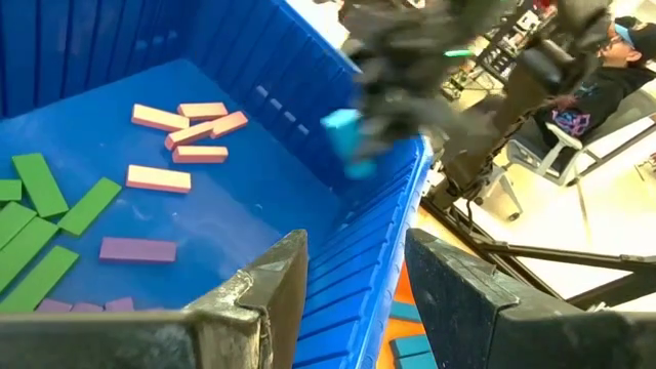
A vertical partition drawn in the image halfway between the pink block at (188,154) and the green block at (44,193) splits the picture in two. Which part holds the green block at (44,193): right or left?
left

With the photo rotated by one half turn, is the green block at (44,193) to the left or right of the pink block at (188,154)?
right

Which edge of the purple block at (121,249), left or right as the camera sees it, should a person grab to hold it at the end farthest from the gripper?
left

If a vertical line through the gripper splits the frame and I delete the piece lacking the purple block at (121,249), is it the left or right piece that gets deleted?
right

